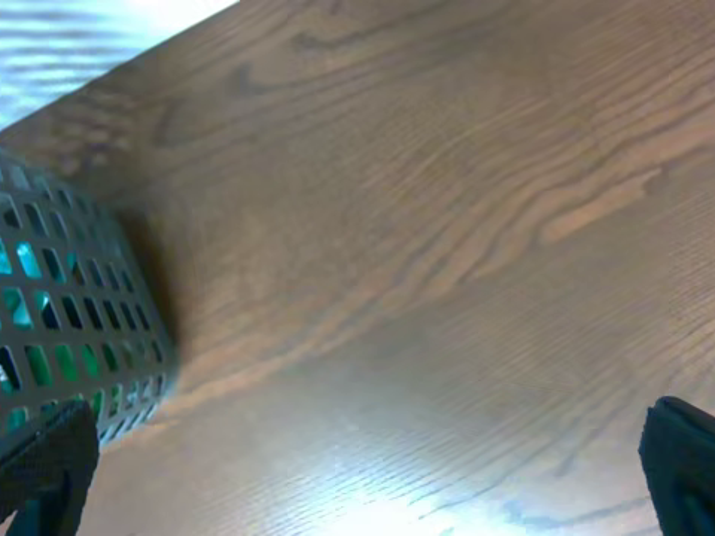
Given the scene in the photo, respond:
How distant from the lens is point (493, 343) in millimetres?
415

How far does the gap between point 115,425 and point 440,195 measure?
0.315 metres

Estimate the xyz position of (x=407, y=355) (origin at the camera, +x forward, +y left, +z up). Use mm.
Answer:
(428, -45, -77)

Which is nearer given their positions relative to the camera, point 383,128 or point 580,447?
point 580,447

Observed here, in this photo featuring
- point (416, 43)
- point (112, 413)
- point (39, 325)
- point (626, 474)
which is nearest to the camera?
point (39, 325)

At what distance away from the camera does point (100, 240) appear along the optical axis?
0.422 meters

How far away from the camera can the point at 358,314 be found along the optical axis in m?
0.438

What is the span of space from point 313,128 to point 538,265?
0.243m

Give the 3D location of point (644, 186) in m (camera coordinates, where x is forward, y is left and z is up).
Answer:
(0.404, -0.248, 0.070)

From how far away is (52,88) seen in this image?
503mm

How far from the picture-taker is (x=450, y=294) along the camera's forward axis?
0.426 m

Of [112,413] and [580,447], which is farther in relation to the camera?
[580,447]

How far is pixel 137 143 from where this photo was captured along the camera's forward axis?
49.4 centimetres

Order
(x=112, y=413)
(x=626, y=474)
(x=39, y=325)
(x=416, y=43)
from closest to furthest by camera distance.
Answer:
(x=39, y=325) < (x=112, y=413) < (x=626, y=474) < (x=416, y=43)

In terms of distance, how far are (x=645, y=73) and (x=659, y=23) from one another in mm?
48

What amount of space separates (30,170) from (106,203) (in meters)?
0.117

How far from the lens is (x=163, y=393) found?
434 mm

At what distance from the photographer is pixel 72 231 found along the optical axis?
1.255ft

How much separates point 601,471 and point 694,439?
1.227ft

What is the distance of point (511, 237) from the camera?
0.420 metres

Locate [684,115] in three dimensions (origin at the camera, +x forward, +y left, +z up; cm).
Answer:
(40.3, -28.4, 13.2)

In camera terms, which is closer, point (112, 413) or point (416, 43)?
point (112, 413)

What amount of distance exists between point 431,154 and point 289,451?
0.299 meters
